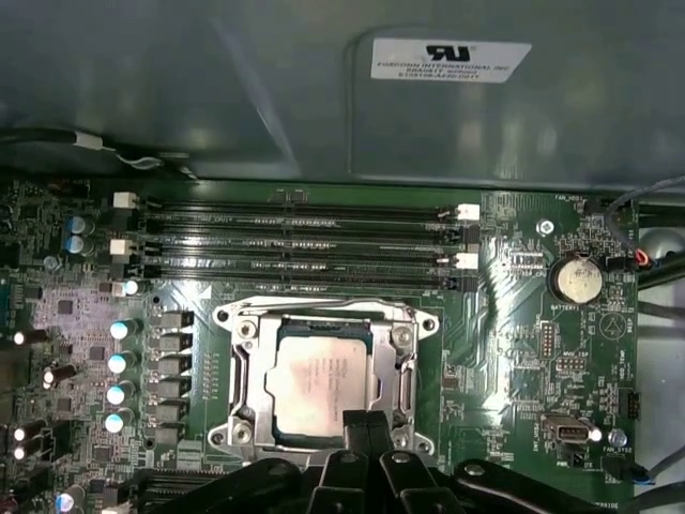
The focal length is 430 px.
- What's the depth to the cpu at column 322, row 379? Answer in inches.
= 7.3
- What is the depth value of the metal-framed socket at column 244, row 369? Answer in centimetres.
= 19.0
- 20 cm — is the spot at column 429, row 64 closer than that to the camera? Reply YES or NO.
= YES
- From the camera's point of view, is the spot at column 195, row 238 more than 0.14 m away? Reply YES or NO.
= YES
